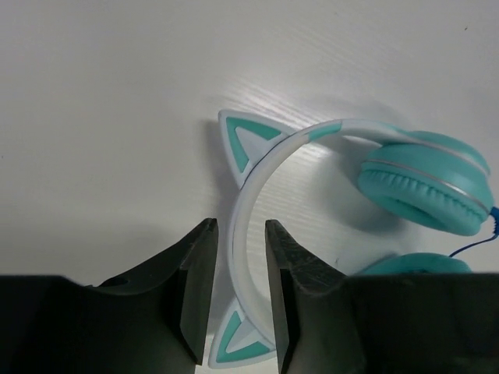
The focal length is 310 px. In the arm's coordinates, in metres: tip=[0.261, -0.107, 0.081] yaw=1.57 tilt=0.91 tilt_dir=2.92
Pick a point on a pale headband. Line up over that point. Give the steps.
Pale headband: at (251, 195)
Where the gripper would land: (215, 213)
Offset right in the image ≈ 0.015 m
Offset up in the image ≈ 0.014 m
Image right, in the arm's axes = (cos(yaw), sin(yaw)) = (cos(1.57), sin(1.57)) = (0.001, 1.000)
Image up, in the arm's axes = (-sin(yaw), cos(yaw)) = (-1.000, 0.001)
Move = offset right × image right + offset up × image up = 0.015 × (0.001, 1.000) + 0.014 × (-1.000, 0.001) = (-0.014, 0.015) m
New position = tip + move = (0.261, -0.107) + (-0.014, 0.015) = (0.247, -0.092) m
Distance to move = √((-0.014)² + 0.015²) = 0.021 m
Lined up before moving (within 0.02 m)? 0.021 ≥ 0.02, so no
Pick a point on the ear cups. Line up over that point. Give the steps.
Ear cups: at (424, 187)
Where the gripper would land: (215, 213)
Offset right in the image ≈ 0.117 m
Offset up in the image ≈ 0.018 m
Image right, in the arm's axes = (cos(yaw), sin(yaw)) = (cos(1.57), sin(1.57)) = (0.001, 1.000)
Image up, in the arm's axes = (-sin(yaw), cos(yaw)) = (-1.000, 0.001)
Move = offset right × image right + offset up × image up = 0.117 × (0.001, 1.000) + 0.018 × (-1.000, 0.001) = (-0.018, 0.117) m
New position = tip + move = (0.261, -0.107) + (-0.018, 0.117) = (0.243, 0.010) m
Distance to move = √((-0.018)² + 0.117²) = 0.118 m
Lined up before moving (within 0.02 m)? 0.118 ≥ 0.02, so no
